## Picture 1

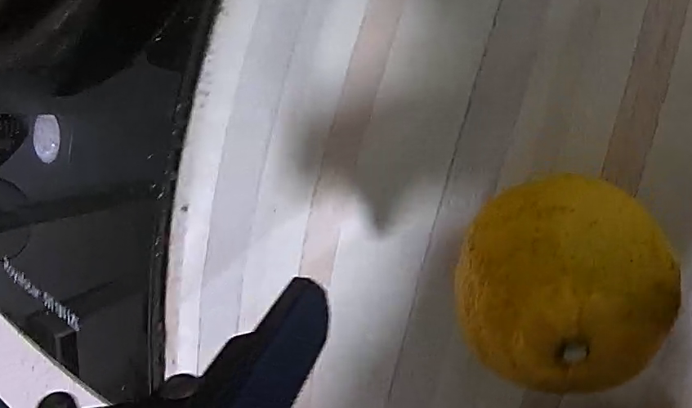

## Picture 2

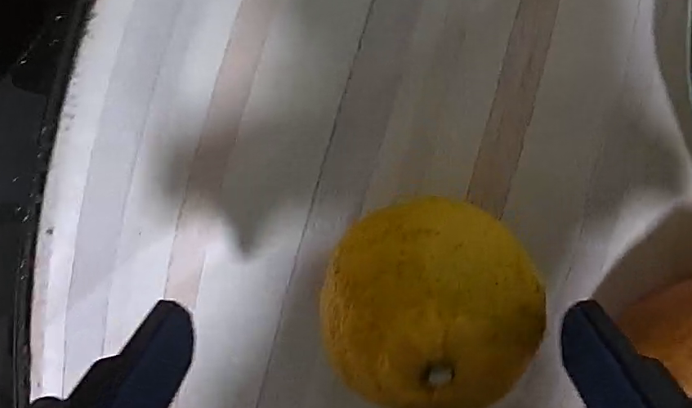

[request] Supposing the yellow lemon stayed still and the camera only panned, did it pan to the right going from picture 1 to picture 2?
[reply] Yes
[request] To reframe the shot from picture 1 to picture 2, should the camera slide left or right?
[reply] Right
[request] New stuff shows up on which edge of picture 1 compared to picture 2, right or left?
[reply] Left
